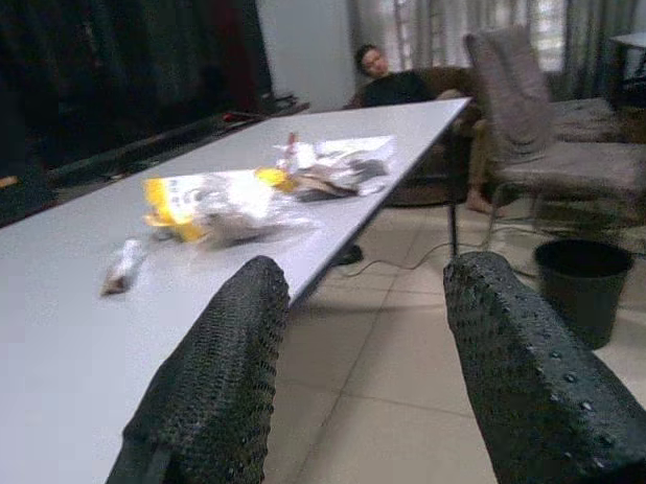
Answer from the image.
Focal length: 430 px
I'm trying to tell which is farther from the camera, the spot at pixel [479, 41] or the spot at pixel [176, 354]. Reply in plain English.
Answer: My answer is the spot at pixel [479, 41].
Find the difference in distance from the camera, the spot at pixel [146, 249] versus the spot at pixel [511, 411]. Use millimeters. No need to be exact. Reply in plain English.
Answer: Roughly 497 mm.
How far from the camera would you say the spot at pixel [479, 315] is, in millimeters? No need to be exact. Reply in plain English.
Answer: 79 mm or so.
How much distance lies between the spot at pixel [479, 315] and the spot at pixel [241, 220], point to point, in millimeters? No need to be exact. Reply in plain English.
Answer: Best guess: 447 mm.
